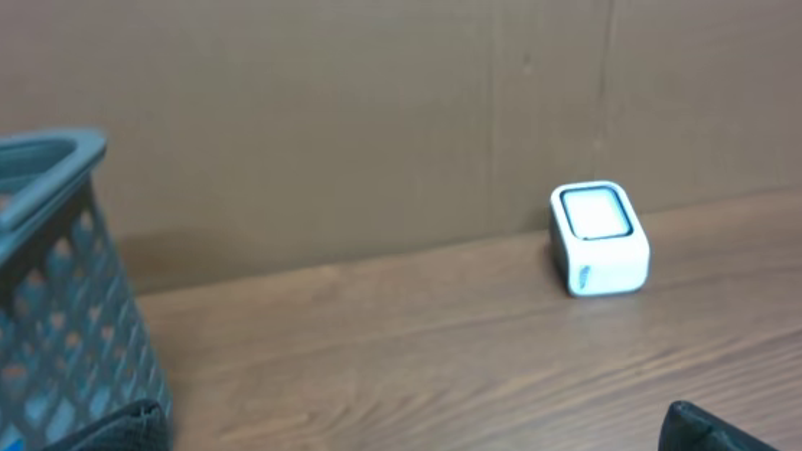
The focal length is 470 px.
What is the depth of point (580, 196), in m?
0.574
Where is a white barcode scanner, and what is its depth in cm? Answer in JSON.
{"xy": [600, 247], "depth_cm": 52.7}
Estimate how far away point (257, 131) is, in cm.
57.3
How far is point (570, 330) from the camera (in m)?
0.512
